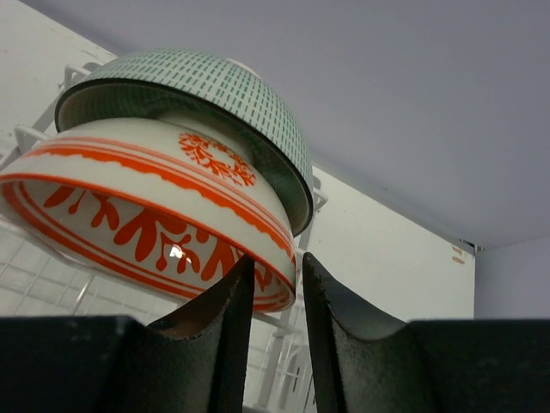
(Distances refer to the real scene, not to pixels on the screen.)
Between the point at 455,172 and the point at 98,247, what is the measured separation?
0.499 metres

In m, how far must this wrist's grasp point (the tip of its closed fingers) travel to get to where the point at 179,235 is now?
0.065

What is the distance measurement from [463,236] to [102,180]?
696 millimetres

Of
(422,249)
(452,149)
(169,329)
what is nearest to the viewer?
(169,329)

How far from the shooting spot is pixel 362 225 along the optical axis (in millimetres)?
549

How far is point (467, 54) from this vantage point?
0.351 m

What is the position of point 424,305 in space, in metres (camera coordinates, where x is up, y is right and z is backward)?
(-0.155, 0.237, -0.556)

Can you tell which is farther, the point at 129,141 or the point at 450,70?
the point at 450,70

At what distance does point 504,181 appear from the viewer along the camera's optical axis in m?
0.499

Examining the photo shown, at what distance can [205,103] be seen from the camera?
0.107m

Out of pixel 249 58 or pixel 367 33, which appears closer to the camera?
pixel 367 33

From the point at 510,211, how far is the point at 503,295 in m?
0.168

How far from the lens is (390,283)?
21.16 inches

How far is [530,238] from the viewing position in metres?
0.610

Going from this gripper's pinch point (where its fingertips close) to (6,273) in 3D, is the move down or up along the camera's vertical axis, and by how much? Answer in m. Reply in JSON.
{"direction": "down", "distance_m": 0.042}

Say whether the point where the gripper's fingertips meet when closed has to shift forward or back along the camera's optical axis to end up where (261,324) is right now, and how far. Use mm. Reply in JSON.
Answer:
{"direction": "forward", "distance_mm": 276}

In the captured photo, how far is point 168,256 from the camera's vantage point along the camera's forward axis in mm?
182

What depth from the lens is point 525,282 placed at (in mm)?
591

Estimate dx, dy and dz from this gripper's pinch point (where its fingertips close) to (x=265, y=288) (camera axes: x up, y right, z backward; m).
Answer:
(-0.018, -0.006, -0.008)

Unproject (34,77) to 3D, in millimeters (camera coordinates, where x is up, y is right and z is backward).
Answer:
(159, -293, -395)

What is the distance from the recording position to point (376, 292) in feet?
1.708

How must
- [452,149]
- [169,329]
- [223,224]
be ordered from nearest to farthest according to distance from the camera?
[169,329], [223,224], [452,149]

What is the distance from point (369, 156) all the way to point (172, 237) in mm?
404

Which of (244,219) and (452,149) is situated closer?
(244,219)

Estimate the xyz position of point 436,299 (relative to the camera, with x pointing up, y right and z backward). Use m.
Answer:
(-0.150, 0.265, -0.573)

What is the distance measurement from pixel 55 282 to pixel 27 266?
0.101 ft

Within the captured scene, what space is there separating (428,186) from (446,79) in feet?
0.684
